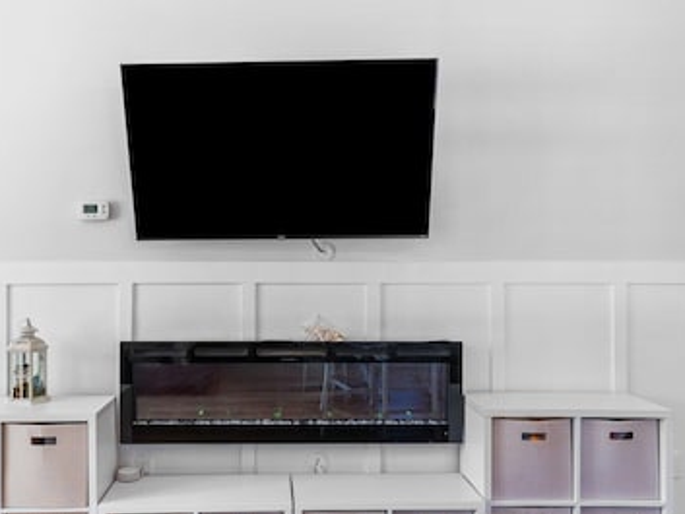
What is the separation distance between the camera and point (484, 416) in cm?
314

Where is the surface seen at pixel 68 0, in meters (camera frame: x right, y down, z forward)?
(-1.20, -1.12, 3.48)

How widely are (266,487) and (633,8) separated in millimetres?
2610

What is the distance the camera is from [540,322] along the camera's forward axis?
3607 millimetres

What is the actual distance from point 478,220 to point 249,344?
1142 mm

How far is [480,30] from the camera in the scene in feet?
11.9

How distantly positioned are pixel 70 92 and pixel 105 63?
199 mm

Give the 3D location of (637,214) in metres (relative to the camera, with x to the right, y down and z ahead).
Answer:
(1.29, -0.19, 3.66)

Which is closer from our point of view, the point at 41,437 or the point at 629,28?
the point at 41,437

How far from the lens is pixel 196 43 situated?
3.52 m

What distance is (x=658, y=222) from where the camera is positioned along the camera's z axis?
3666 millimetres

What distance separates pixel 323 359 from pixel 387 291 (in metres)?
0.42

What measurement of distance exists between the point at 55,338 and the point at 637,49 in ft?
9.37

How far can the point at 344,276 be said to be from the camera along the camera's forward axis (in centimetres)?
353

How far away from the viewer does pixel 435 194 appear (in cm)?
359

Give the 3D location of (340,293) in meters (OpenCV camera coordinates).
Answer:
(-0.01, 0.16, 3.54)

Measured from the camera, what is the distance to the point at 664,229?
367cm

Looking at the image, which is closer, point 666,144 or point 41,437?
point 41,437

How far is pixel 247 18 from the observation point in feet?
11.6

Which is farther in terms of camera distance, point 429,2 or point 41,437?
point 429,2

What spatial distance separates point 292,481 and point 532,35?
7.20 ft
